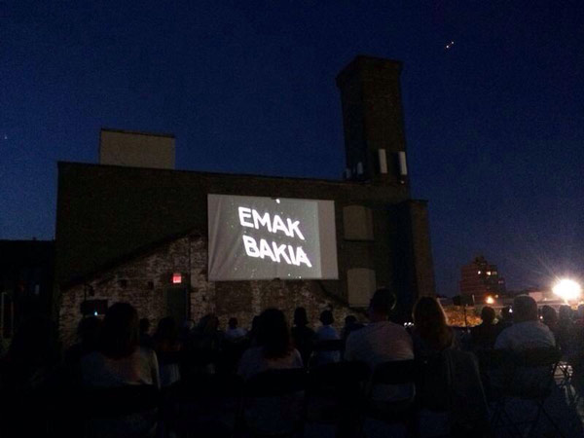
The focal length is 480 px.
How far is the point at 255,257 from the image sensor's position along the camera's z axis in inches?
664

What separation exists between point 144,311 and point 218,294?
8.27 feet

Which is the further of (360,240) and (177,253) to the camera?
(360,240)

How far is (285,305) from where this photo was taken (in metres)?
17.4

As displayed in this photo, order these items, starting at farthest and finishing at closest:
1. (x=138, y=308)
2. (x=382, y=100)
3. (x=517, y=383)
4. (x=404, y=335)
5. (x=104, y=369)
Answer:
(x=382, y=100) > (x=138, y=308) > (x=517, y=383) > (x=404, y=335) > (x=104, y=369)

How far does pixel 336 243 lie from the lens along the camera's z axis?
1892 cm

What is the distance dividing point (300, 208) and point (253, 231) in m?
2.23

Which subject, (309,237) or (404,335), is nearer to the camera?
(404,335)

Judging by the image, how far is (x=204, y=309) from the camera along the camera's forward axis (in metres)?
16.1

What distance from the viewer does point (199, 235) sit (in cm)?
1652

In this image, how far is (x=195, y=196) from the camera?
1733 cm

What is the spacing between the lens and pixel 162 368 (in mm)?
4016

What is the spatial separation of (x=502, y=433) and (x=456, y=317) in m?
14.8

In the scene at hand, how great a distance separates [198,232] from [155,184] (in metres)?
2.37

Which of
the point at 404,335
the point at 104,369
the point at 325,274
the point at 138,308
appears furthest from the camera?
the point at 325,274

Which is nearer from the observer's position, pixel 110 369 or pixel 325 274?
pixel 110 369

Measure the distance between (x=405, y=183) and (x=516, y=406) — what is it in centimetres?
1662

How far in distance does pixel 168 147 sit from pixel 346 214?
25.7 ft

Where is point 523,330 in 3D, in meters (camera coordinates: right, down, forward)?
(2.09, 1.01, 4.29)

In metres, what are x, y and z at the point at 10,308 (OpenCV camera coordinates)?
(-9.28, 2.93, 15.65)

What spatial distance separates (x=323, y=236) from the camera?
18.5 meters

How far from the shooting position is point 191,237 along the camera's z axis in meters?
16.4

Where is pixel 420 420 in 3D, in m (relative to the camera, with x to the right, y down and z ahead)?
(1.39, 2.18, 5.13)
